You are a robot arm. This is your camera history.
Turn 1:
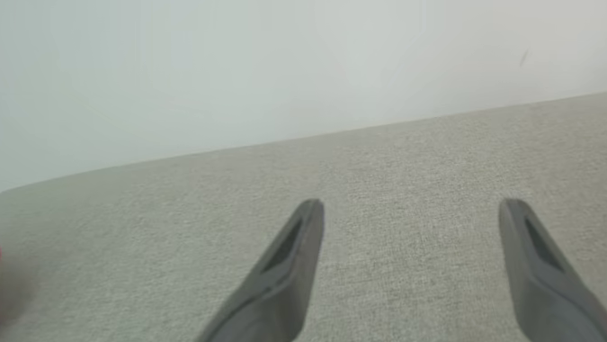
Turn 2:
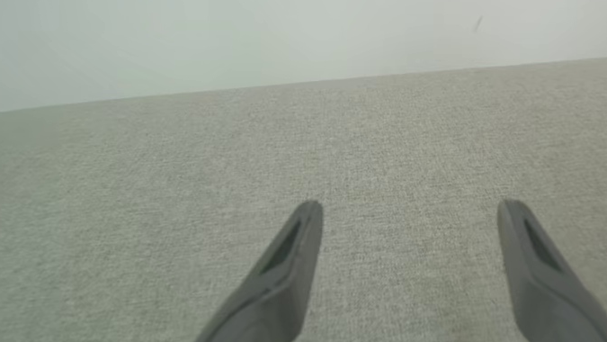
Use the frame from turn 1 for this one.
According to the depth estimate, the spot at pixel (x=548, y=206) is 21.4 centimeters from the camera.
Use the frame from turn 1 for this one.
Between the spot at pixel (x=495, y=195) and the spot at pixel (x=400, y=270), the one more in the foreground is the spot at pixel (x=400, y=270).
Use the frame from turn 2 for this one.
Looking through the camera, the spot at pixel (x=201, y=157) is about 26.3 centimeters away.
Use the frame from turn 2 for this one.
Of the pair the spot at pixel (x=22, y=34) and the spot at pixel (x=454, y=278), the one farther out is the spot at pixel (x=22, y=34).
